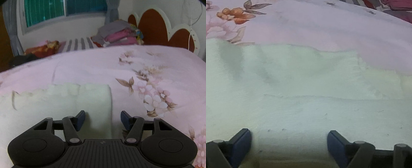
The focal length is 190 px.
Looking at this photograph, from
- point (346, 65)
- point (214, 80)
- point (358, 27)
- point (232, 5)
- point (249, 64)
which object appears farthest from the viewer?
point (358, 27)

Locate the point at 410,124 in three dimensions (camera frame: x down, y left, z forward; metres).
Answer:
(0.047, -0.122, 0.203)

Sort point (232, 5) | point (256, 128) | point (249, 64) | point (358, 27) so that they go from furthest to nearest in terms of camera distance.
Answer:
1. point (358, 27)
2. point (232, 5)
3. point (249, 64)
4. point (256, 128)

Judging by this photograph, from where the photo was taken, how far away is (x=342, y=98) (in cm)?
20.4

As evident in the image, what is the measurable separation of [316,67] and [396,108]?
0.110 meters

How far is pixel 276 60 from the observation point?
216 millimetres

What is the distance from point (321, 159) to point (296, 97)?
0.221ft

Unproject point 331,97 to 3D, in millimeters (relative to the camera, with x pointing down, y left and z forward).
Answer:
(14, -23, 200)

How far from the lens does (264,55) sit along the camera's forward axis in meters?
0.218

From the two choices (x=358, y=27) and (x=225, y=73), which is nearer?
(x=225, y=73)

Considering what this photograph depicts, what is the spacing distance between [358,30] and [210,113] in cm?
26.9

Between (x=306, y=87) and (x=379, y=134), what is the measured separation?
92 millimetres

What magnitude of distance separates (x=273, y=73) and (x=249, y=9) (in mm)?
145

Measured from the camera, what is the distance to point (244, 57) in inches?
8.14

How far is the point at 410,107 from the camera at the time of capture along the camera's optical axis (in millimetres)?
223

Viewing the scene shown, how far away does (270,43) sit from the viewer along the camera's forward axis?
23.3 cm

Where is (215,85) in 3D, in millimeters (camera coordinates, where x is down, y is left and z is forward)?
(2, 92, 173)

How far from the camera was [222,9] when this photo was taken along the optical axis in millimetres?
262

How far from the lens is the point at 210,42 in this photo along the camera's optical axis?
21.0 centimetres

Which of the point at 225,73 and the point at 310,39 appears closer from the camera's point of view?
the point at 225,73

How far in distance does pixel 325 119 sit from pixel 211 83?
0.119 metres

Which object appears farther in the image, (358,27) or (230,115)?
(358,27)

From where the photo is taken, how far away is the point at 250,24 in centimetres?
25.2
